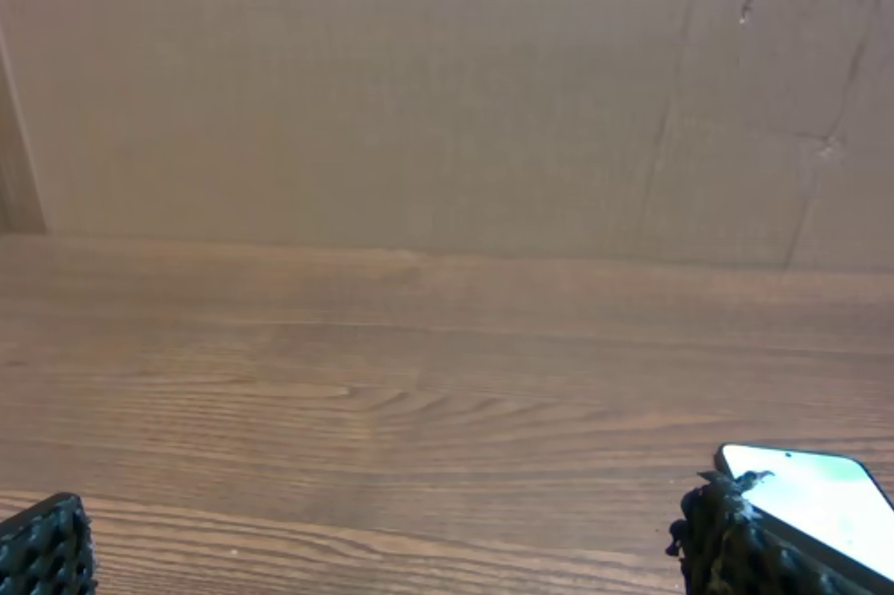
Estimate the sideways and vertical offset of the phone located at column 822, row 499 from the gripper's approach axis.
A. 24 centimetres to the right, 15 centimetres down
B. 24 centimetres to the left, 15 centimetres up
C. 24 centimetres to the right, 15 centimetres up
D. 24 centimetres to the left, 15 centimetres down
A
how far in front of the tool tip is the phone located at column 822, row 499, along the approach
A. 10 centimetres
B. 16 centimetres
B
